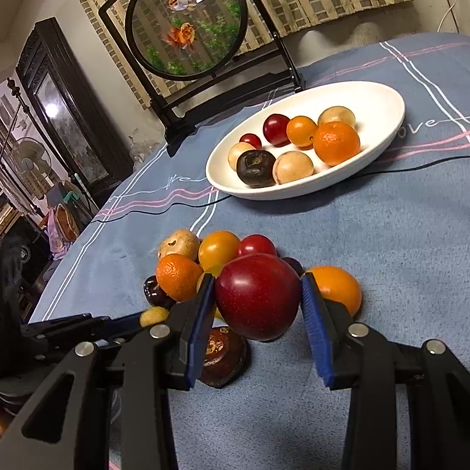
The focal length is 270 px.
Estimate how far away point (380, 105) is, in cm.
28.0
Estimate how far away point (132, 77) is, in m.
1.201
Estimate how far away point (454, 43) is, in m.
0.340
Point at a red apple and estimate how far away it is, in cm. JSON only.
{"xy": [258, 297], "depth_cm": 10.3}
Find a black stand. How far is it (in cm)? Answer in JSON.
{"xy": [186, 25], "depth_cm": 46.4}
